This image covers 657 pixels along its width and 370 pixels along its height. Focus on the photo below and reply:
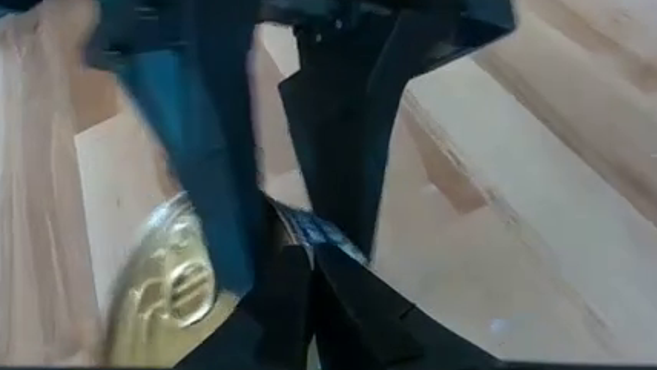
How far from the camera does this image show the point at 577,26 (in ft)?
0.873

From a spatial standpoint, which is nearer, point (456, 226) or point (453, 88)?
point (456, 226)

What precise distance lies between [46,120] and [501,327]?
0.294 m

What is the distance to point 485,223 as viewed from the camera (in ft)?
0.697

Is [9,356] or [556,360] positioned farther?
[9,356]

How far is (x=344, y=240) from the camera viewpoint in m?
0.139

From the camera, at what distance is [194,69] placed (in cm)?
11.0

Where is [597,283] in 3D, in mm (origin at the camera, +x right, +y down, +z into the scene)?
(96, 35, 191)

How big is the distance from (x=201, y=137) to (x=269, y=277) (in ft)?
0.152

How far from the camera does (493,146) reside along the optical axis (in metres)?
0.233

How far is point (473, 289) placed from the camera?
0.648 feet

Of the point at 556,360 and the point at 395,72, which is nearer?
the point at 395,72

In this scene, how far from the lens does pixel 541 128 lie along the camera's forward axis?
234 millimetres

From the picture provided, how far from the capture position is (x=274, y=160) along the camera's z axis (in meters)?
0.254

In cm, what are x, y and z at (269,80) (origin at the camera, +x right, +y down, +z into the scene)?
(-3.5, -6.1, 29.1)

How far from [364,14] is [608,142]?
13.2 centimetres

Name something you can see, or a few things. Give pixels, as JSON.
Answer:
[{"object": "gold lid", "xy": [161, 292]}]

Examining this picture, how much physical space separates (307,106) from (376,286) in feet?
0.312
